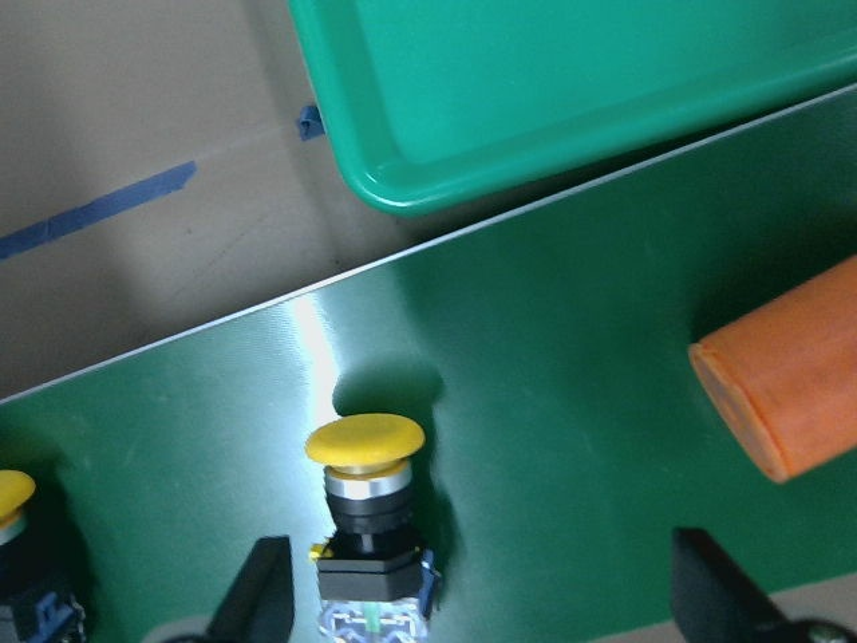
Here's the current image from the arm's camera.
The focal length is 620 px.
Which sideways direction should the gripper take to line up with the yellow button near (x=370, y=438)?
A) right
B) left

B)

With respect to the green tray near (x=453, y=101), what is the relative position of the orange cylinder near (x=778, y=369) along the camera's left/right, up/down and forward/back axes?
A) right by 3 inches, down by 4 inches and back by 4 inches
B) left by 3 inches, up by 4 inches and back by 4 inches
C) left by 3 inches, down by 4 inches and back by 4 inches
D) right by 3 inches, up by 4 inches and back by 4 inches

A)

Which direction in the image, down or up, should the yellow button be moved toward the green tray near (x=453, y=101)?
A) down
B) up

B)

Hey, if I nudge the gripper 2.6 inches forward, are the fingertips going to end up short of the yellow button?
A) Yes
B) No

B)

